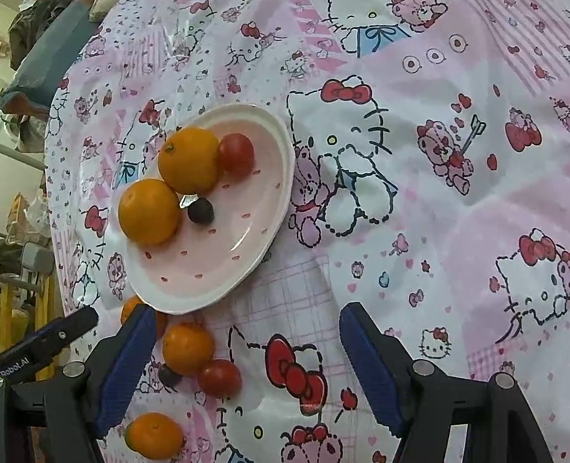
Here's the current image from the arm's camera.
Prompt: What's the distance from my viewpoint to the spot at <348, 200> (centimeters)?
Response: 19.6

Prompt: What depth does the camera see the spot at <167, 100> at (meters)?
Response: 0.342

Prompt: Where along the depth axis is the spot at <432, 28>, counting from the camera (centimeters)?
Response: 18.7

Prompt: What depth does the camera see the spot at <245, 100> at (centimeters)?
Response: 28.5

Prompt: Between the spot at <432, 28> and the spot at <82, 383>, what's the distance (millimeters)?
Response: 299

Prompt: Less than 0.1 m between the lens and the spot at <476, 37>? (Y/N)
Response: N

